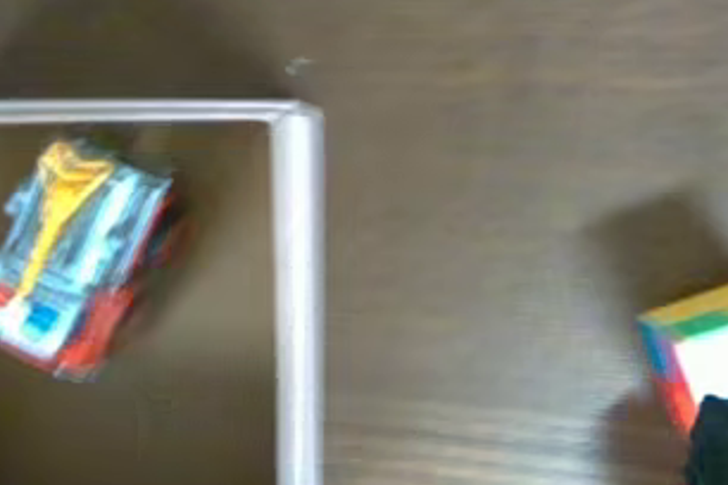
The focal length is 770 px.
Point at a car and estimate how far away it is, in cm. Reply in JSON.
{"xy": [98, 219], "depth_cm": 29.4}
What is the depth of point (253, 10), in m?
0.350
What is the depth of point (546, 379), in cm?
33.8
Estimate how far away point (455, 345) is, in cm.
34.3
